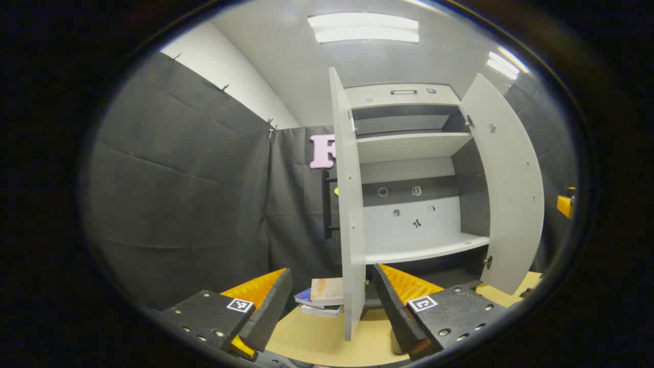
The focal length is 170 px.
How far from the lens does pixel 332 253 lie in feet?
2.686

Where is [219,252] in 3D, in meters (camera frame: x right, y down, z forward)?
(-0.652, 0.467, 0.770)

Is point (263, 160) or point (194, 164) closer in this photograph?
point (194, 164)

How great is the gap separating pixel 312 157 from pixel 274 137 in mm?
362

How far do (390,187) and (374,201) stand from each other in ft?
0.344

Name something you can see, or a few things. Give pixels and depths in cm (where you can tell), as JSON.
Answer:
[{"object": "wooden bench", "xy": [317, 340]}, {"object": "open shoe cabinet", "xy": [414, 174], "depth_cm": 71.3}]

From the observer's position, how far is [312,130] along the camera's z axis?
116.3cm

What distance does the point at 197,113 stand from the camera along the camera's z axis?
0.730m

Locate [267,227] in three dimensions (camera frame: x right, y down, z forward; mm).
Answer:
(-362, 296, 943)

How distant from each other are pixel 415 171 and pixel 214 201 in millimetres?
1150

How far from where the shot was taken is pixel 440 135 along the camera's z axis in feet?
1.568

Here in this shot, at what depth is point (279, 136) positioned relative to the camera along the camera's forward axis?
1.125m

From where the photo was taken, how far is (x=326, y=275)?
2.598 ft

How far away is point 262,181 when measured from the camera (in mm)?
1027

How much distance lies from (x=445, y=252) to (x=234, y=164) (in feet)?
4.295

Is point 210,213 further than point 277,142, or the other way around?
point 277,142

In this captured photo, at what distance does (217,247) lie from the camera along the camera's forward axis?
76.8 centimetres

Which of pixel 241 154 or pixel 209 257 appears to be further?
pixel 241 154
